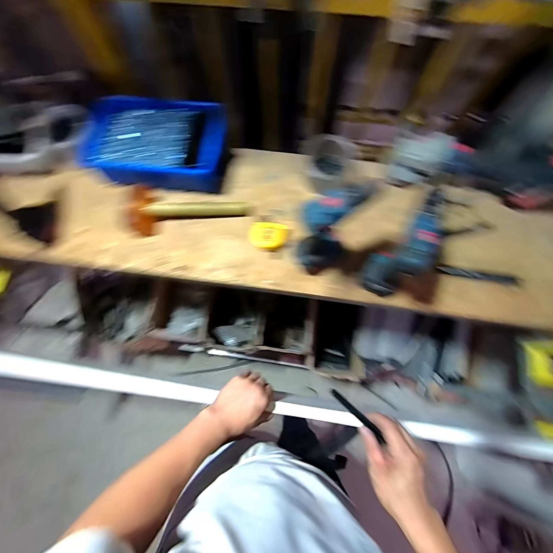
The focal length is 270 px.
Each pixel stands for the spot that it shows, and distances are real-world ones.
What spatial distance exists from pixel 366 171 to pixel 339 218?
29.0 centimetres

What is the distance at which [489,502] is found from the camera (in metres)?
1.116

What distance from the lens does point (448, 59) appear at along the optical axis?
1291 mm

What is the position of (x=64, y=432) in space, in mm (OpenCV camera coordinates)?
(-1109, 817, 1353)

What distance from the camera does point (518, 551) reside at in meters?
1.063

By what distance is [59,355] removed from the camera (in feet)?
3.733

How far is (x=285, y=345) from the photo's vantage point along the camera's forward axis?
1.254 metres

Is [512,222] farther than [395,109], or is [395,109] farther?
[395,109]

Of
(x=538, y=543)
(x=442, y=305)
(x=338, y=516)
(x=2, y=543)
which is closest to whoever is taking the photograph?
(x=338, y=516)

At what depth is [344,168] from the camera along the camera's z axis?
0.671 meters

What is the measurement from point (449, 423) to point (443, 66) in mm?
1699

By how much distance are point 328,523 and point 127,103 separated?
3.005 ft

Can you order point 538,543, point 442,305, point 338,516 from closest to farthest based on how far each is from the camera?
point 338,516 → point 442,305 → point 538,543

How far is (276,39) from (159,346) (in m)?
1.366

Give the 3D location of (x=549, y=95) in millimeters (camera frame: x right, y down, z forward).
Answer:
(643, -426, 651)

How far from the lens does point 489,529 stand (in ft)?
3.710

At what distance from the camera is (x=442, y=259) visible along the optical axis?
24.41 inches

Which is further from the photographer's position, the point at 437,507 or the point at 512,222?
the point at 437,507

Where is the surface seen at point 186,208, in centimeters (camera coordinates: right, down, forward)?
(-21.7, -16.2, 64.7)

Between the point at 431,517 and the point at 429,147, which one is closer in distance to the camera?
the point at 431,517

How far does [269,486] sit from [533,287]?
720 mm

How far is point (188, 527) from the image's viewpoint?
29.7 centimetres

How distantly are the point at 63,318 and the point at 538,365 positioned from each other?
167.2cm
